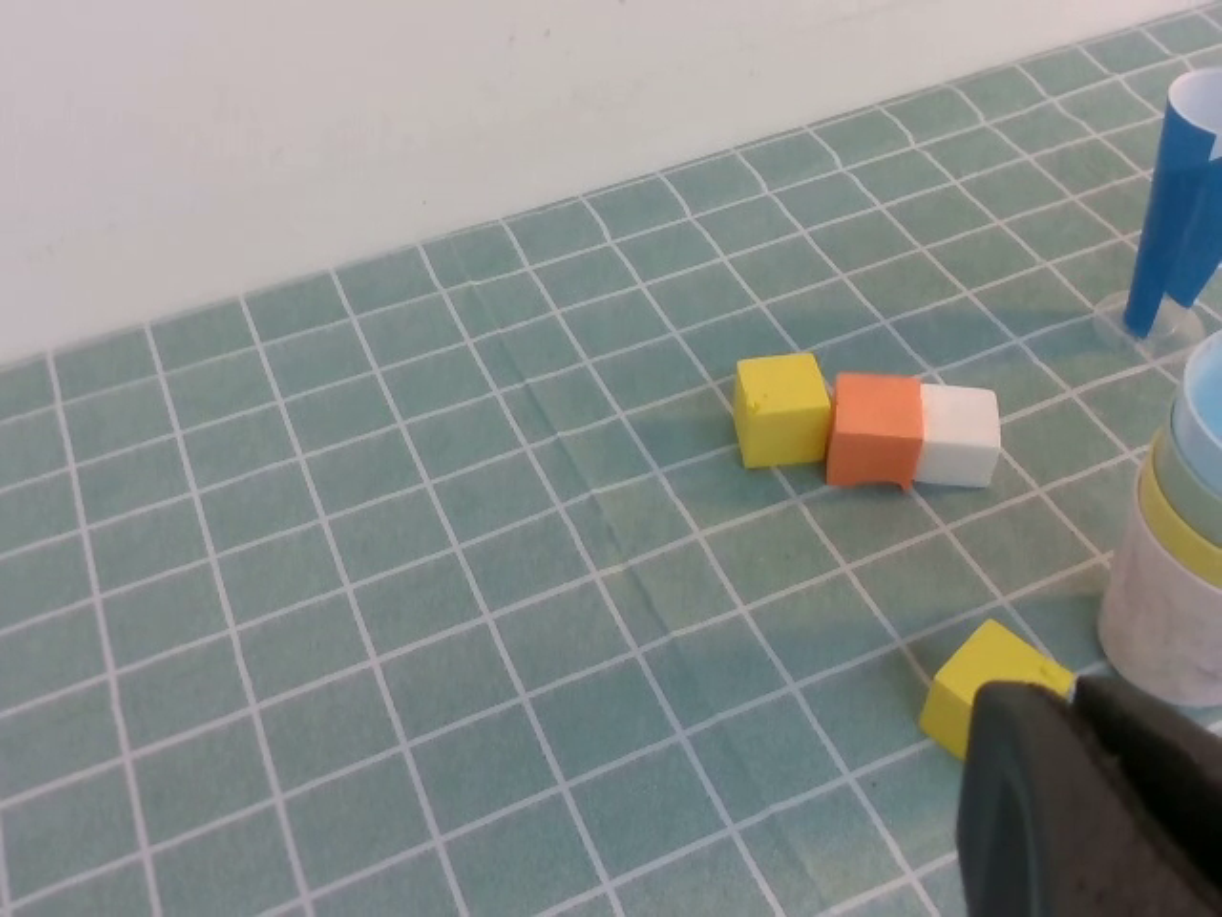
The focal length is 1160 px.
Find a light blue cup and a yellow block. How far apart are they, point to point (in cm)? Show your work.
Light blue cup: pixel (1194, 390), depth: about 35.0 cm
Yellow block: pixel (783, 405), depth: about 49.6 cm
Offset across the image: about 10.1 cm
Depth offset = 49.6 - 35.0 = 14.6 cm
Straight-line distance = sqrt(offset across the image^2 + depth offset^2) = sqrt(10.1^2 + 14.6^2) = 17.8 cm
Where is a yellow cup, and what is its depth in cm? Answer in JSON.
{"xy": [1177, 535], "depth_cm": 37.3}
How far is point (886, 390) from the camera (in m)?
0.50
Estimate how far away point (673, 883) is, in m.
0.40
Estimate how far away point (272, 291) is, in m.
0.61
